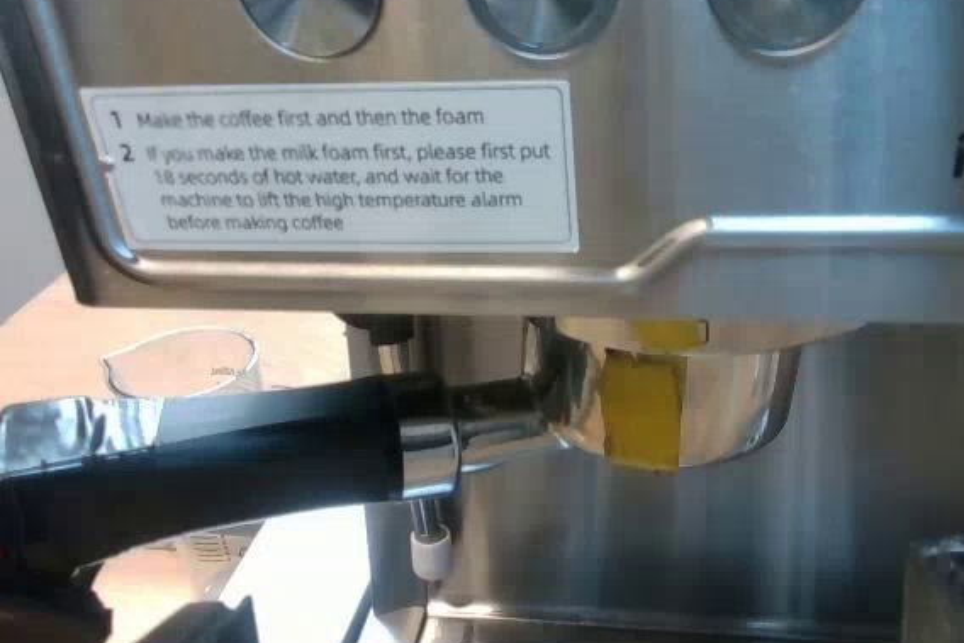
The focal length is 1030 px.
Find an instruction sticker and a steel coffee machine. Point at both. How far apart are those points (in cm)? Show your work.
Instruction sticker: at (331, 167), depth ≈ 15.0 cm
Steel coffee machine: at (679, 175), depth ≈ 14.5 cm
Gap in the image plane ≈ 5.0 cm
Depth gap = 15.0 − 14.5 = 0.5 cm
Total distance = √(gap in the image plane² + depth gap²) = √(5.0² + 0.5²) = 5.0 cm
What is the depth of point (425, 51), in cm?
13.9
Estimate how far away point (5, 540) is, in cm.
19.0
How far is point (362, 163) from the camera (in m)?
0.149
